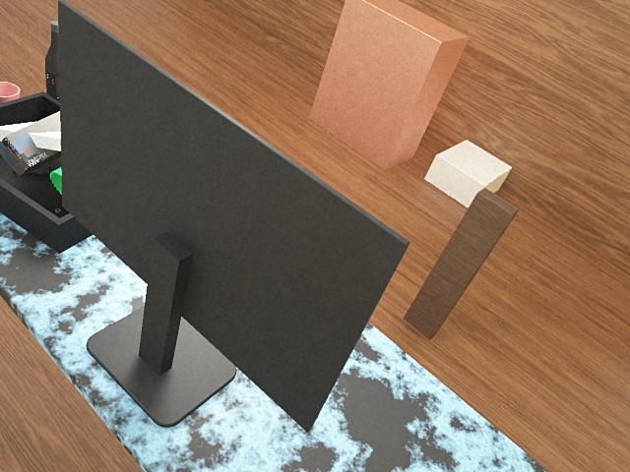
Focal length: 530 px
### What is the depth value of the spot at pixel x=169, y=379? Tell me briefly.
Approximately 877 mm.

### camera distance: the spot at pixel x=186, y=332 less than the monitor at x=216, y=241?
nope

### Can you measure the monitor at x=216, y=241 to the spot at pixel x=169, y=379? Answer in a sentence.
They're about 319 mm apart.

### Of the two, the spot at pixel x=327, y=365 and the spot at pixel x=225, y=374, which one is farther back? Answer in a sentence.
It would be the spot at pixel x=225, y=374.

### How far off is the spot at pixel x=403, y=88 from whoever took this picture? Answer in a sentence.
I'd estimate 3203 mm.

